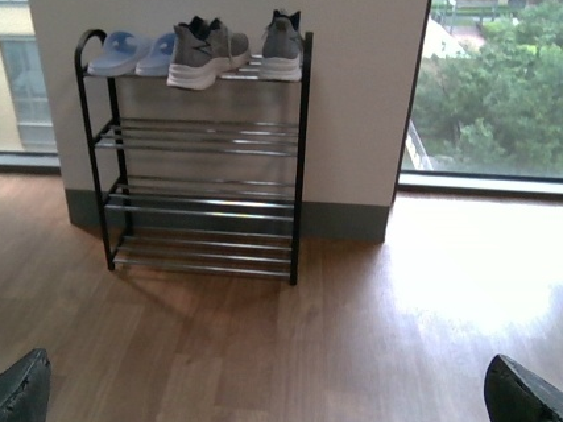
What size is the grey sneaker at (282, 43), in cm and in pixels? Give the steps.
Physical span ≈ 13.3 cm
Endpoints: (279, 80), (285, 13)
Apparent span = √((285 - 279)² + (80 - 13)²) = 67 px
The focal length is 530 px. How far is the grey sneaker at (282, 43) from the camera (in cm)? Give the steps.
Depth = focal length × physical span / apparent span = 530 × 13.3 / 67 = 105.2 cm
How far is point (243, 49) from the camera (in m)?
1.141
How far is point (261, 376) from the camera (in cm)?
107.5
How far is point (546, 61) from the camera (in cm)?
151.3
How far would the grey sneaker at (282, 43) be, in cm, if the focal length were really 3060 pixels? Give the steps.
Depth = focal length × physical span / apparent span = 3060 × 13.3 / 67 = 607.4 cm
